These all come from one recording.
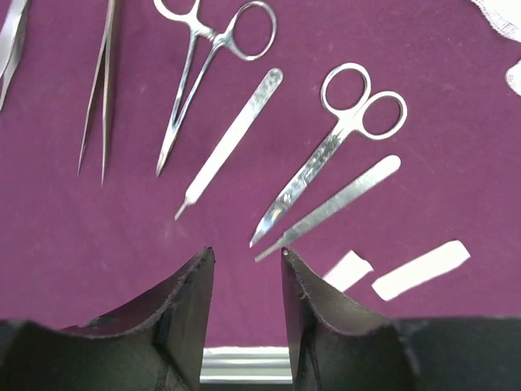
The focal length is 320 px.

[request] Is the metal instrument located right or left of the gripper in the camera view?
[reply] Right
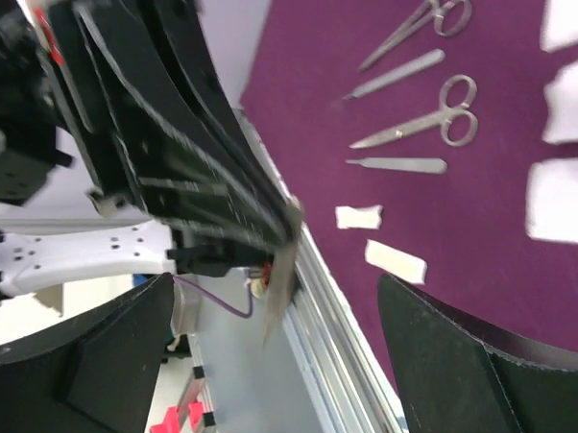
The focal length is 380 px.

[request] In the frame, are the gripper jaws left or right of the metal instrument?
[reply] Left
